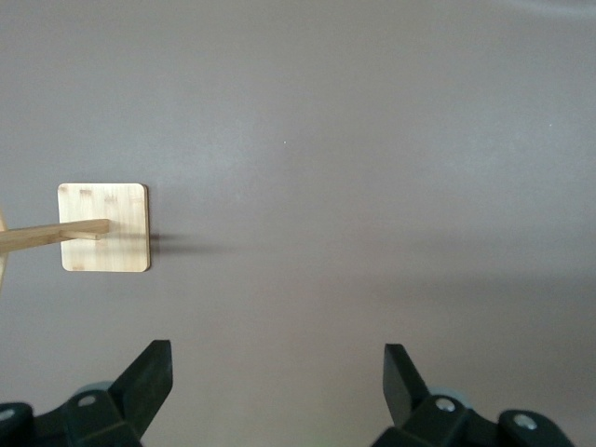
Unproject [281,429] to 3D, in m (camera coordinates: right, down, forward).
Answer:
(-0.037, 0.385, 0.683)

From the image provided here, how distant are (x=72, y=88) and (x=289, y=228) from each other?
1.509 feet

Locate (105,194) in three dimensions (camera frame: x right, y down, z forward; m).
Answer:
(-0.350, -0.060, 0.643)

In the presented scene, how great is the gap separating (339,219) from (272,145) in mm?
175

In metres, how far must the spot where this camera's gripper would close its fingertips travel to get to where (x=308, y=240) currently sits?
0.485

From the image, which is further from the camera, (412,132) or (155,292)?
(155,292)

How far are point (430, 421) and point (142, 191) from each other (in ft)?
2.100

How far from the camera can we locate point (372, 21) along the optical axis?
1.994 feet

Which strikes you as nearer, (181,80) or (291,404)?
(181,80)

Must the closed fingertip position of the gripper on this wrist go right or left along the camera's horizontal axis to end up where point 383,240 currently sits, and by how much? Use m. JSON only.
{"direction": "right", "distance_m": 0.157}

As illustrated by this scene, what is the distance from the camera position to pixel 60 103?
0.639 m

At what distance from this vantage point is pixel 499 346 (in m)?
0.653

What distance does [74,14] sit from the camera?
624mm

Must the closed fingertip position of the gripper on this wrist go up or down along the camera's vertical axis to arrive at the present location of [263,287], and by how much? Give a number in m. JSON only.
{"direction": "down", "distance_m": 0.047}

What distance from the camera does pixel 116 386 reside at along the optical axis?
116 mm

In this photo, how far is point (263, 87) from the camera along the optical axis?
624 millimetres

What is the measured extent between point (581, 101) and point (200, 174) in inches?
26.26

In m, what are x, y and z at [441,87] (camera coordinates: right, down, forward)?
(0.241, -0.240, 0.614)

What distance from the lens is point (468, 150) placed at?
24.50 inches

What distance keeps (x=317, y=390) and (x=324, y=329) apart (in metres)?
0.120

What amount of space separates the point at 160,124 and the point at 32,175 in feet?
0.849

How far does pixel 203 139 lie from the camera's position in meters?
0.636

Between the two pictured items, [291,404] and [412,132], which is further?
[291,404]

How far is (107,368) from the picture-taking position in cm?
68.4

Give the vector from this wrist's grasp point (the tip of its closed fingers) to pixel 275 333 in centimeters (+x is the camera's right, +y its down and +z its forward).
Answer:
(-3.7, 13.4, 50.1)
